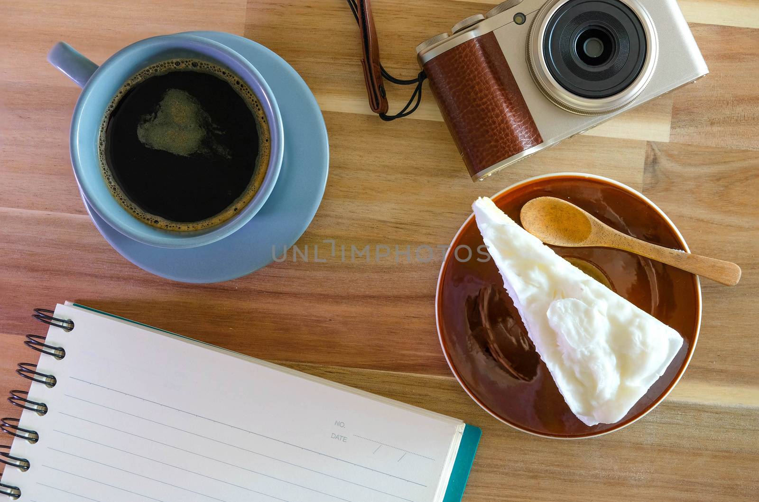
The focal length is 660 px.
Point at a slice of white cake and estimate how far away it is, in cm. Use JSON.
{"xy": [577, 323], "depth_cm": 28.5}
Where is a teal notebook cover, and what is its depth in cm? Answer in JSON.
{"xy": [461, 455], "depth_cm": 33.4}
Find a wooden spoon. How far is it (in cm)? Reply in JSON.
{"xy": [601, 235], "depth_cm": 30.8}
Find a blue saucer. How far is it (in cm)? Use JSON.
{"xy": [280, 202], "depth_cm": 31.2}
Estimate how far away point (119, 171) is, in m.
0.31
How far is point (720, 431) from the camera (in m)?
0.34
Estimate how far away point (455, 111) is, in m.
0.31
